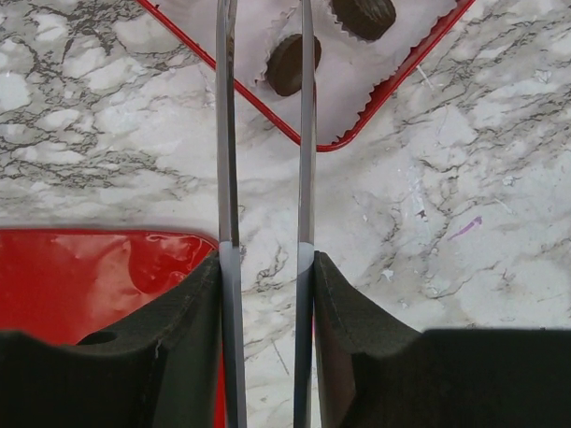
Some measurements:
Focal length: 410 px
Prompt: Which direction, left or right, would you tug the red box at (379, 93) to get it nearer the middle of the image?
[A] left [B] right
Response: A

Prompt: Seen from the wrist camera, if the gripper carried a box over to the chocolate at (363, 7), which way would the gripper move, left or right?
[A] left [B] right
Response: B

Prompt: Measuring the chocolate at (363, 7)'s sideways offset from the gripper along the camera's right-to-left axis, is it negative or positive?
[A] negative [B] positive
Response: A

